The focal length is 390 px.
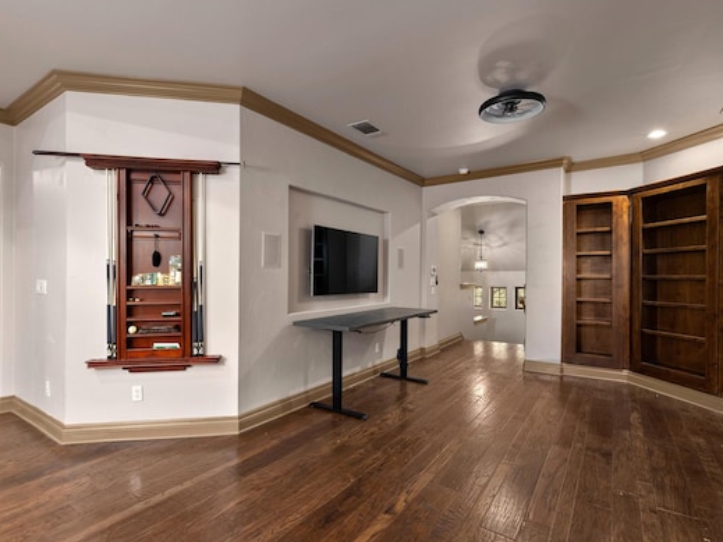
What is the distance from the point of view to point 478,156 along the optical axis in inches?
192

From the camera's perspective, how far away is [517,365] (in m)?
5.58

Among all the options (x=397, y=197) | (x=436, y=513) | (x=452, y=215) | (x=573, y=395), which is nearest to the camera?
(x=436, y=513)

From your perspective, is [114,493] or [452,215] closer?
[114,493]

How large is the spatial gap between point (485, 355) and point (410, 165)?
3222 millimetres

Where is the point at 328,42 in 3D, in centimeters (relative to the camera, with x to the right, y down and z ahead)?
(-21, -147, 252)

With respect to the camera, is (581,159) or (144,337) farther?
(581,159)

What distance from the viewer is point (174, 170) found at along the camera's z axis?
3.09m

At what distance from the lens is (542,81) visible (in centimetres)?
297

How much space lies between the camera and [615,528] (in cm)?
202

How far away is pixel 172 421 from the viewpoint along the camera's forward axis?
307 centimetres

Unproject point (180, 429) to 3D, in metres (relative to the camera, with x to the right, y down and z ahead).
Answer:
(-1.42, 1.24, 3.07)

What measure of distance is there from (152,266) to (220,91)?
4.92 ft

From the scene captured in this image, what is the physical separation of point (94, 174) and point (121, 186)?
0.82ft

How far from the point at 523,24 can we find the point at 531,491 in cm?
278

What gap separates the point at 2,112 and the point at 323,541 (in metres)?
4.48

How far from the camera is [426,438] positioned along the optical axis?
3135 millimetres

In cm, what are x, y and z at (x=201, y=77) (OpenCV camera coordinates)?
(-122, -147, 299)

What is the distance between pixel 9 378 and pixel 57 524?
2411mm

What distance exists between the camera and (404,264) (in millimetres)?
5648

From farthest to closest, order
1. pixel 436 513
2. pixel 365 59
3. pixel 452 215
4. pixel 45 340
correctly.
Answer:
1. pixel 452 215
2. pixel 45 340
3. pixel 365 59
4. pixel 436 513

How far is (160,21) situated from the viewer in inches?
91.6

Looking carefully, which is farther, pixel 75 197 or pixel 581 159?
pixel 581 159
